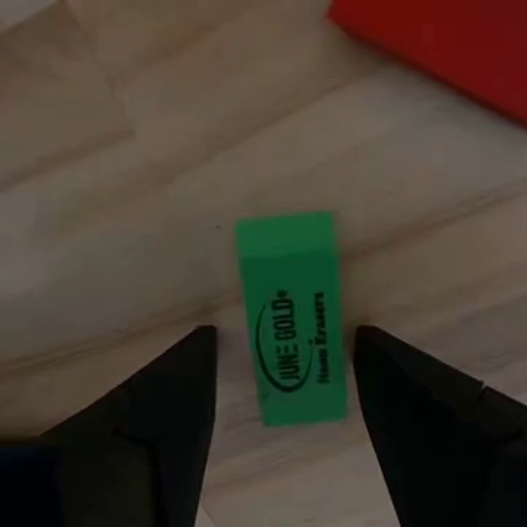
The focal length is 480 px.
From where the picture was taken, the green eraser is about 10.1 centimeters away.
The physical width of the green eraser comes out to 2.0 centimeters.
